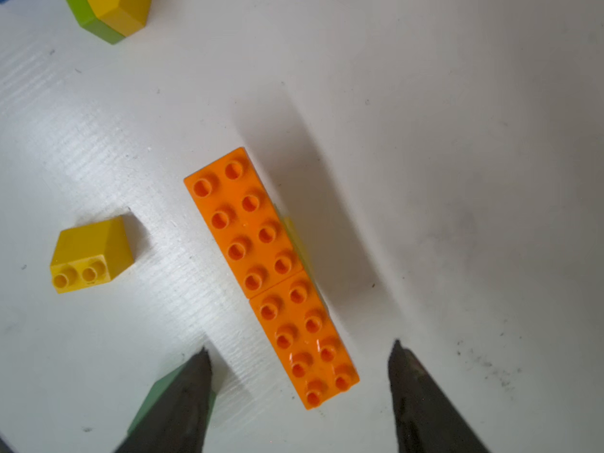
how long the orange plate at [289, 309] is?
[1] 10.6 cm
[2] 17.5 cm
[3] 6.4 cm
3
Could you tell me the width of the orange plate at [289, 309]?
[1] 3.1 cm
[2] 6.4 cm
1
